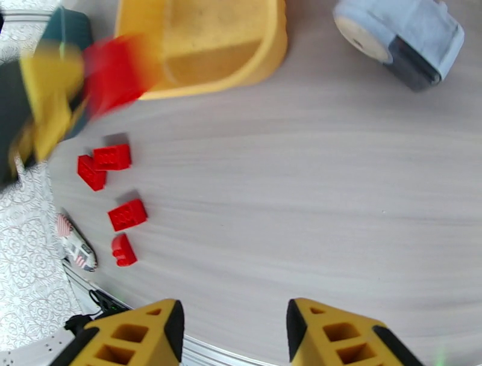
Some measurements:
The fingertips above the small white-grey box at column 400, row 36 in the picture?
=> No.
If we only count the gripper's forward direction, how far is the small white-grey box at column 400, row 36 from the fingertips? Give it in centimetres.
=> Close to 7.4 cm.
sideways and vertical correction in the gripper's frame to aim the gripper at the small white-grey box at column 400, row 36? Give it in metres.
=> It's 0.092 m right and 0.116 m up in the gripper's frame.
